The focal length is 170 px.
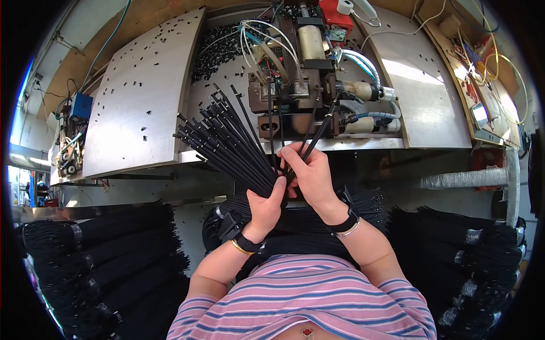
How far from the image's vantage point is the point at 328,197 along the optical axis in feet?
0.89

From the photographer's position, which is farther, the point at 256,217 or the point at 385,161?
the point at 385,161

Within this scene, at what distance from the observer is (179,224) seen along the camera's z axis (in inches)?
41.36

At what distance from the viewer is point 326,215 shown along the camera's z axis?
285mm

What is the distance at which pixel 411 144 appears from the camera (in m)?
0.30

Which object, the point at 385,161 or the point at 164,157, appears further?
the point at 385,161

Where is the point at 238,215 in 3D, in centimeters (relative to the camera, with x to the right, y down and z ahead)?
(-7.6, 8.3, 33.3)

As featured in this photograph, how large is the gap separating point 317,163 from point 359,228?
148mm

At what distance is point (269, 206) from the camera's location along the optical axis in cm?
29.2

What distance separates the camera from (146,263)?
0.48 m

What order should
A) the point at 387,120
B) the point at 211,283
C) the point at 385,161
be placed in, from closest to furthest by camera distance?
the point at 387,120 < the point at 211,283 < the point at 385,161

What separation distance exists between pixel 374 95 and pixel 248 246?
0.38 meters

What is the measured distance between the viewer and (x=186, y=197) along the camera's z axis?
104.0 cm

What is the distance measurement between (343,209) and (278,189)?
0.12m

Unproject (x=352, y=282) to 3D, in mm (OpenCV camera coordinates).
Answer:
(112, 161, 203)

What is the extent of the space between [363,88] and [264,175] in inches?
9.13

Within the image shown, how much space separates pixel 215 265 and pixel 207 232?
271 mm

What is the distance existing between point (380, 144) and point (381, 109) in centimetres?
16.8

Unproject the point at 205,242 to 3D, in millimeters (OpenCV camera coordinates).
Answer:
(-267, 257, 579)

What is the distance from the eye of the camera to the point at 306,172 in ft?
0.86

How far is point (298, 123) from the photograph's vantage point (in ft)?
0.89

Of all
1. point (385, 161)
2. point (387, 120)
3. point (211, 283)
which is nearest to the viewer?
point (387, 120)
